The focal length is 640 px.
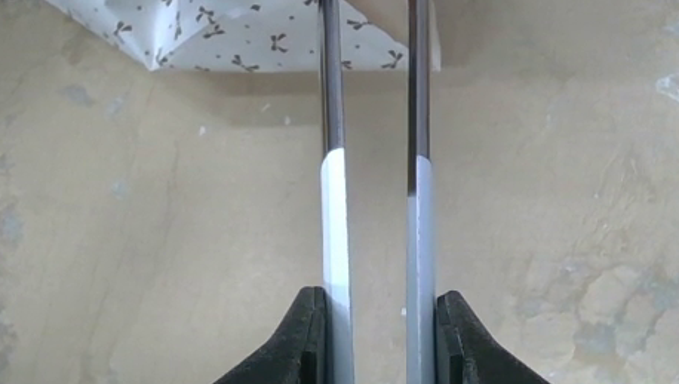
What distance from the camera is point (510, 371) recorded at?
0.305 feet

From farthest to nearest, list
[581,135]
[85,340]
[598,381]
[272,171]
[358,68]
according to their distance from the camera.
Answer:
[85,340]
[272,171]
[358,68]
[581,135]
[598,381]

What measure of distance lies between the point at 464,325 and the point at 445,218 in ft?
1.030

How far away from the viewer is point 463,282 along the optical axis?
1.354 feet

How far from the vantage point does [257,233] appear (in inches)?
18.64

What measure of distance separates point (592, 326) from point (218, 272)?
0.869ft

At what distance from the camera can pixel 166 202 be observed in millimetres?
506

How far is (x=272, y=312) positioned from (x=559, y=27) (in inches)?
10.90

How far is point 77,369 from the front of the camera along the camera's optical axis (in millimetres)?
507

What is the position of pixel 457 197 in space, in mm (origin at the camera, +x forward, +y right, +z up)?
(424, 79, -4)

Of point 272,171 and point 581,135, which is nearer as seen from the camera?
point 581,135

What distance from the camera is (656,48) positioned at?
39.6 cm

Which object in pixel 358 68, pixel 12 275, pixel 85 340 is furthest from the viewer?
pixel 12 275

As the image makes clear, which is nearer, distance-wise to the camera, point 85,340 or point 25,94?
point 85,340

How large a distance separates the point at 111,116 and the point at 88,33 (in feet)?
0.263

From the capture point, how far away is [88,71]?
0.556 metres

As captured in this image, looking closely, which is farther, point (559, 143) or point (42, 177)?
point (42, 177)

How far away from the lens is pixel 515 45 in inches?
16.90

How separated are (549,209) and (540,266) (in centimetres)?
3.7

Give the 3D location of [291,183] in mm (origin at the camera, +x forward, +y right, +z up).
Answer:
(471, -34, 6)

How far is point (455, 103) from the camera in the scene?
17.17 inches

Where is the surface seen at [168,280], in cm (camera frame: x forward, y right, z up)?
(49.3, -12.8, -6.8)

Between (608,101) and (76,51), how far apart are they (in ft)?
1.407
